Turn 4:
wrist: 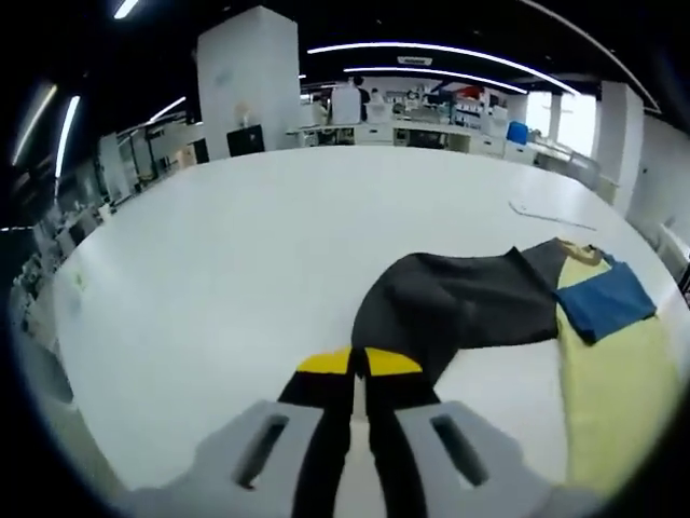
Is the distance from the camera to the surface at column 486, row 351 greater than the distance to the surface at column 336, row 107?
no

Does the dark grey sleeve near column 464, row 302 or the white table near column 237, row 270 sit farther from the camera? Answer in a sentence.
Between the dark grey sleeve near column 464, row 302 and the white table near column 237, row 270, the one lying at greater depth is the white table.

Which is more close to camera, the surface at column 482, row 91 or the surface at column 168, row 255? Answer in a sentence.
Out of the surface at column 482, row 91 and the surface at column 168, row 255, closest to the camera is the surface at column 168, row 255.

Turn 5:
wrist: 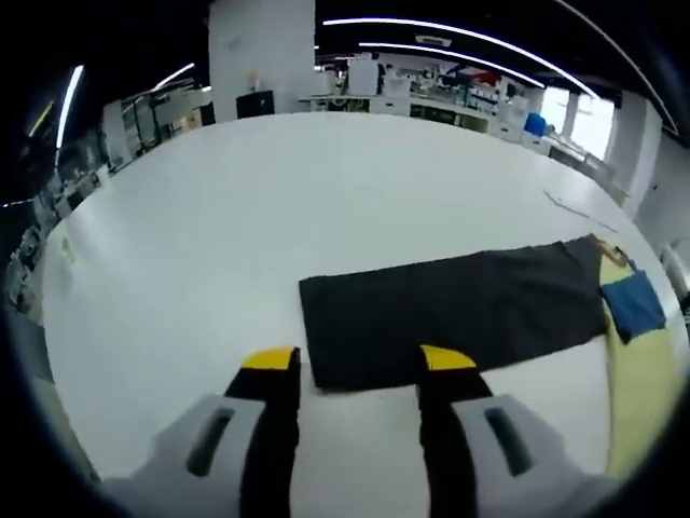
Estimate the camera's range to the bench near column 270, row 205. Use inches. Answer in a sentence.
Seen from the camera, the bench near column 270, row 205 lies at a depth of 10.3 inches.

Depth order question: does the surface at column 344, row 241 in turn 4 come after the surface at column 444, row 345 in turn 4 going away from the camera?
yes

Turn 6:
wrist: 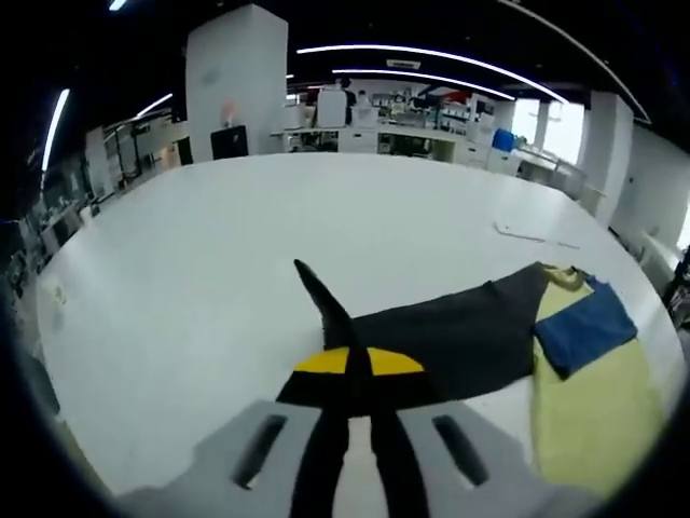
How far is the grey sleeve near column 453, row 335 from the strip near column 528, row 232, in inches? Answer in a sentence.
Taking depth into account, the grey sleeve near column 453, row 335 and the strip near column 528, row 232 are 15.2 inches apart.

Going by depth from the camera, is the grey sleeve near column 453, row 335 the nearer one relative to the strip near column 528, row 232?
yes

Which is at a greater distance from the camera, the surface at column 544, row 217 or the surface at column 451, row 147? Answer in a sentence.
As for the surface at column 544, row 217 and the surface at column 451, row 147, the farther away is the surface at column 451, row 147.

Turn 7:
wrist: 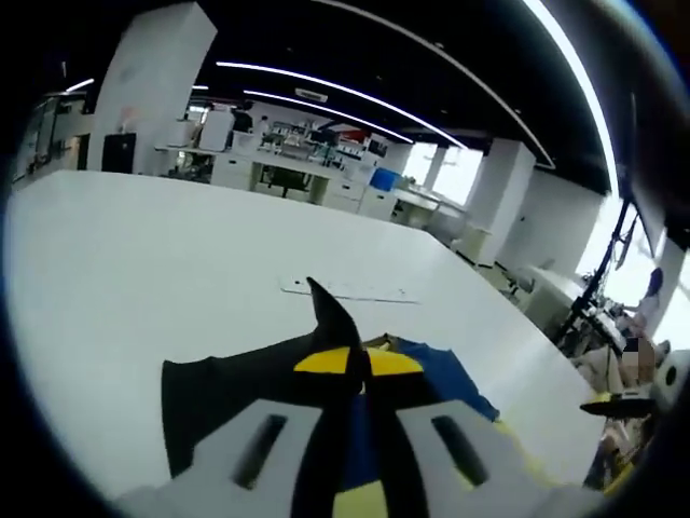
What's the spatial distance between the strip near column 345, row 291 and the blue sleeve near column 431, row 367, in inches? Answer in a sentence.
Taking depth into account, the strip near column 345, row 291 and the blue sleeve near column 431, row 367 are 8.3 inches apart.

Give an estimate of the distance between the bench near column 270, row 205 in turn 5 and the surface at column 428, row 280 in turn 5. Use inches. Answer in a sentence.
From the bench near column 270, row 205 in turn 5 to the surface at column 428, row 280 in turn 5 it is 7.9 inches.

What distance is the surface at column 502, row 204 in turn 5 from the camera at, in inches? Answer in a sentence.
In camera coordinates, the surface at column 502, row 204 in turn 5 has a depth of 11.4 inches.

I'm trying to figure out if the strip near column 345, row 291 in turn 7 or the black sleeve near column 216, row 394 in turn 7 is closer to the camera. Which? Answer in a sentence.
Between the strip near column 345, row 291 in turn 7 and the black sleeve near column 216, row 394 in turn 7, the lens is nearest to the black sleeve.

